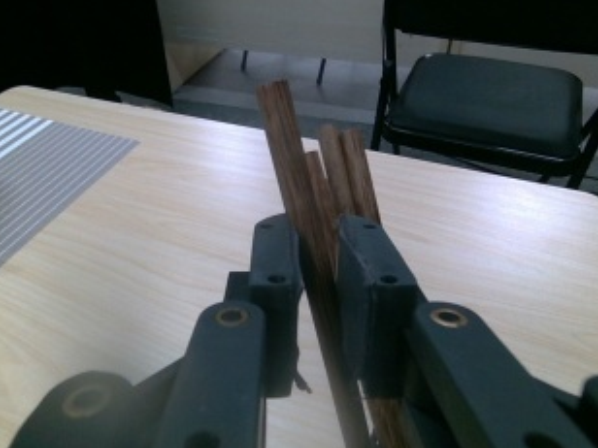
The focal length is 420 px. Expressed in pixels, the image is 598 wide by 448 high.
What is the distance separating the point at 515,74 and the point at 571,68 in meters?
0.416

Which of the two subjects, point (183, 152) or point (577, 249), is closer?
point (577, 249)

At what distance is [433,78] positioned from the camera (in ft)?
3.406

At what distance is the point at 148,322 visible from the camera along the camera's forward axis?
32.5 cm

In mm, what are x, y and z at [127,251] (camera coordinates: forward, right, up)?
(378, -158, -25)

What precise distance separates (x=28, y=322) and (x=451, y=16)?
791mm

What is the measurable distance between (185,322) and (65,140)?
0.337 m

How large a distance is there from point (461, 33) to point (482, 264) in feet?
1.957

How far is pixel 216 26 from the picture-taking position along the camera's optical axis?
64.90 inches

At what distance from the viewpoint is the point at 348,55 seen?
1.531m

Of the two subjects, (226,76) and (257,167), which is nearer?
(257,167)

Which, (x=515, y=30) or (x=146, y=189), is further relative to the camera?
(x=515, y=30)

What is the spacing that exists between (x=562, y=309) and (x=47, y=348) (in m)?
0.388

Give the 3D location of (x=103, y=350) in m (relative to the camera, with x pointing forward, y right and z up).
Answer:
(0.309, -0.147, -0.095)

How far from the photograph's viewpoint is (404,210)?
1.318 ft

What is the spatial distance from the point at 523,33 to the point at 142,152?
67.5cm

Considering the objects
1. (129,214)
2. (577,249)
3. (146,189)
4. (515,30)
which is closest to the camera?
(577,249)

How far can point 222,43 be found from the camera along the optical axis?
5.560 ft

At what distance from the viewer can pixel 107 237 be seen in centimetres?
39.3

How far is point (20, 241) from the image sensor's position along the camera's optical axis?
0.393 meters

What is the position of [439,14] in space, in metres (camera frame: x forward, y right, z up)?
(0.763, 0.251, 0.375)

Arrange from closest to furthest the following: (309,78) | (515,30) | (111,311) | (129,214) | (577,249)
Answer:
(111,311) → (577,249) → (129,214) → (515,30) → (309,78)

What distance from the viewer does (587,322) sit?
31.3 cm
